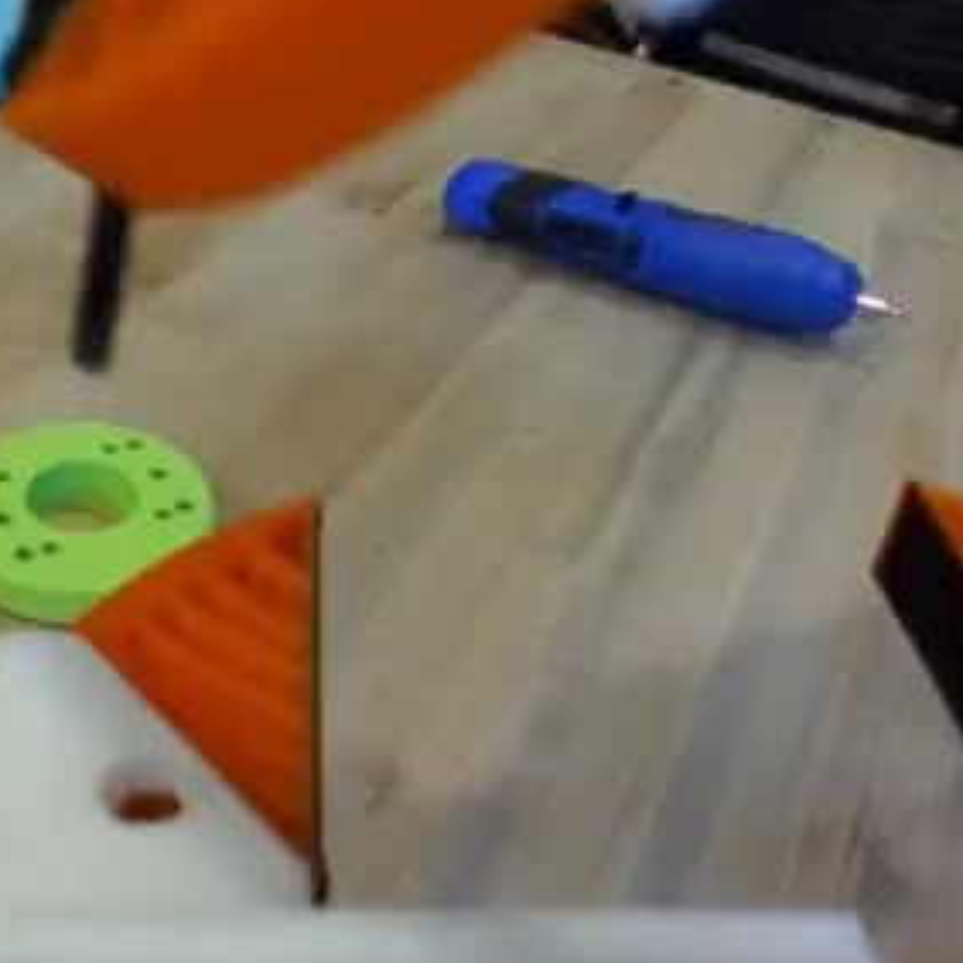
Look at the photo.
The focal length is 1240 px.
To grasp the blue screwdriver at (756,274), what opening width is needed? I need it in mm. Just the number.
41

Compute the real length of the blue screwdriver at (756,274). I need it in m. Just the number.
0.237

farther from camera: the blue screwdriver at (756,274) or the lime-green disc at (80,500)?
blue screwdriver

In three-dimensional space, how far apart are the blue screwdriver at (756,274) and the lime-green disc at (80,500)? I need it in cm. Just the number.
33.4

